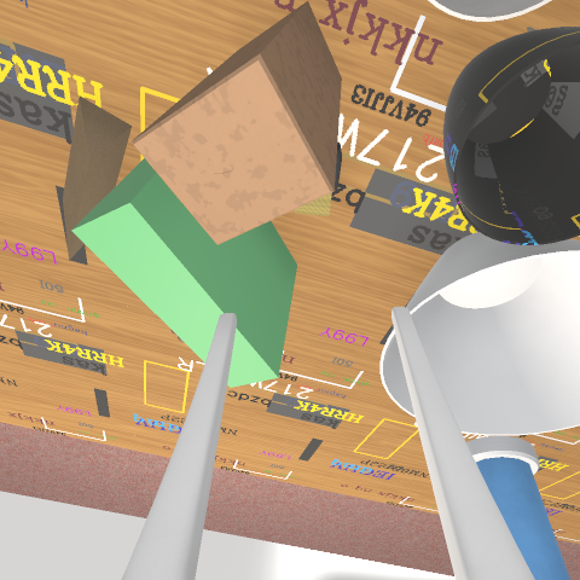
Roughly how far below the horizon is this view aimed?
approximately 47°
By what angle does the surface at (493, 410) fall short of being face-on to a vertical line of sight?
approximately 64°
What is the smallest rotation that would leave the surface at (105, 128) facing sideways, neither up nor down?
approximately 0°
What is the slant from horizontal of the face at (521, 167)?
approximately 77°
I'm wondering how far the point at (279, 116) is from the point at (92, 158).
approximately 6 inches
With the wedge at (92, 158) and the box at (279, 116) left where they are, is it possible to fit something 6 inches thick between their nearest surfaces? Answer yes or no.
no
